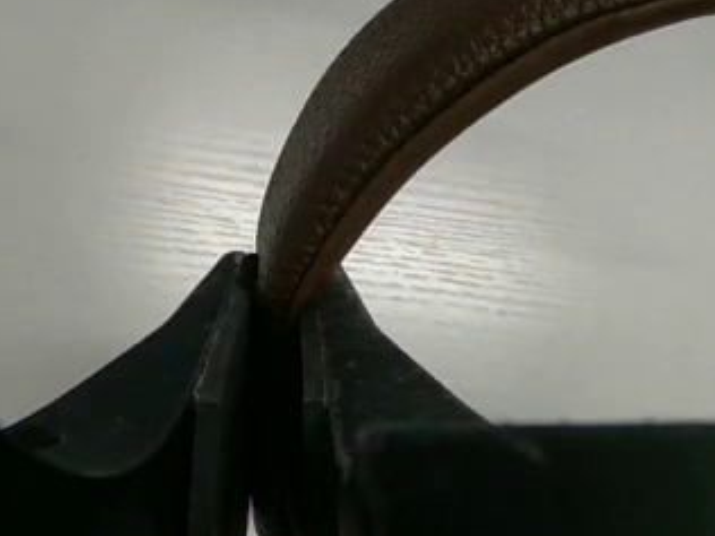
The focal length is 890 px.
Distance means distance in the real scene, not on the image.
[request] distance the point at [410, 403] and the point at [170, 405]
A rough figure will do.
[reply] 1 inch.
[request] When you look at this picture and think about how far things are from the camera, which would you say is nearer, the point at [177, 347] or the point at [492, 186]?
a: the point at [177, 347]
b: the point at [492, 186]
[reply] a: the point at [177, 347]
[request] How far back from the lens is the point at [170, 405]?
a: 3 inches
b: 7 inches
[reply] a: 3 inches
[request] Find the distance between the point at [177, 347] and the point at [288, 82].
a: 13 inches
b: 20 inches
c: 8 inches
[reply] c: 8 inches
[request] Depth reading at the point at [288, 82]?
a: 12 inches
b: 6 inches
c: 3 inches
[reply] a: 12 inches
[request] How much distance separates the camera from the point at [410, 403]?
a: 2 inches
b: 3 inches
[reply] b: 3 inches
